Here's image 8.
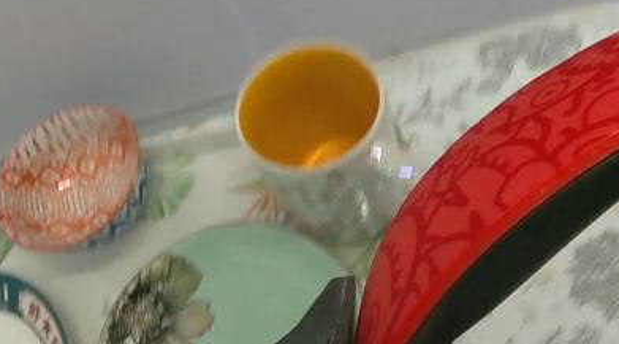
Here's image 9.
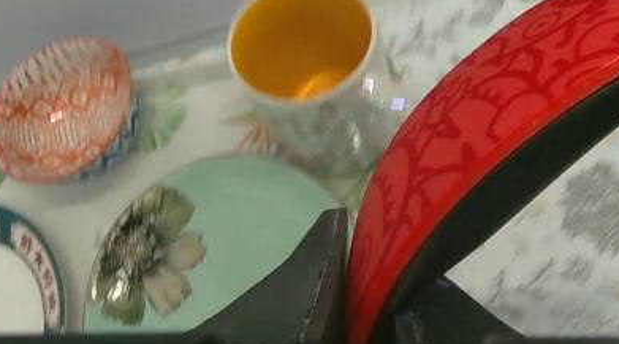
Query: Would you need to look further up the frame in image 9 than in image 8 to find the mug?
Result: yes
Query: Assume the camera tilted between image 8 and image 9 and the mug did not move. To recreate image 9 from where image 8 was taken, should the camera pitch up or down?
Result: down
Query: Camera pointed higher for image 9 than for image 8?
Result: no
